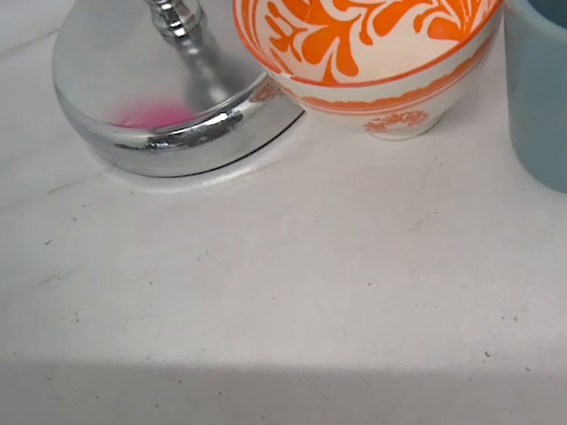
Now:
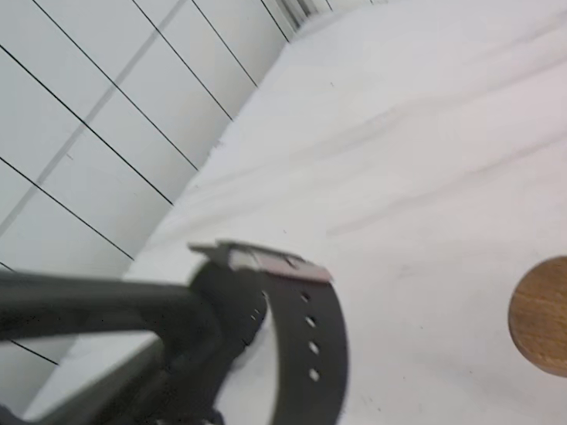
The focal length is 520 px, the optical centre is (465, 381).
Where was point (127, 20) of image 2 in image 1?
out of view
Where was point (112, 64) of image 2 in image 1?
out of view
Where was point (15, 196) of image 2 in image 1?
out of view
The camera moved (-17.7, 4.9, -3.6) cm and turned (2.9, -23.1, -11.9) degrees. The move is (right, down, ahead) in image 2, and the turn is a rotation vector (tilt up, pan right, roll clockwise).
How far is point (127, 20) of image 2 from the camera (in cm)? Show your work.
Match in image 1: out of view, so can't triangulate
Estimated depth ≈ 58.4 cm
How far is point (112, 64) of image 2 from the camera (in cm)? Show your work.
Match in image 1: out of view, so can't triangulate
Estimated depth ≈ 58.2 cm
